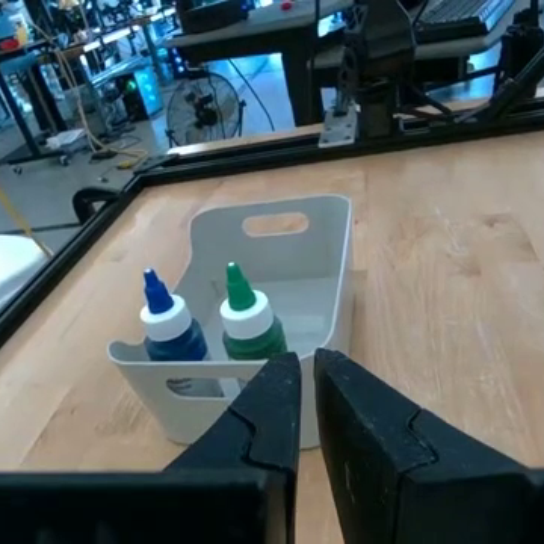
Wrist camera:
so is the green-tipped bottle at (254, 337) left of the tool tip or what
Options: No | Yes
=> Yes
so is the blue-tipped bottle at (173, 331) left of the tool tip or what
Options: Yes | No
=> Yes
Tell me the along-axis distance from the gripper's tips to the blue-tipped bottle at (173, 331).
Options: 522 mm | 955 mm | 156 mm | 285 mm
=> 156 mm
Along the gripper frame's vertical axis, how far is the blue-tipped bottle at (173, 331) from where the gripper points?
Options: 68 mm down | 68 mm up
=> 68 mm down
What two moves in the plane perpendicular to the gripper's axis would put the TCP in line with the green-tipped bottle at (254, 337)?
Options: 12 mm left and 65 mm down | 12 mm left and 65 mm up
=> 12 mm left and 65 mm down
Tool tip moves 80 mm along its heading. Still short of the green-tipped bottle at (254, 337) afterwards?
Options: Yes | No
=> Yes
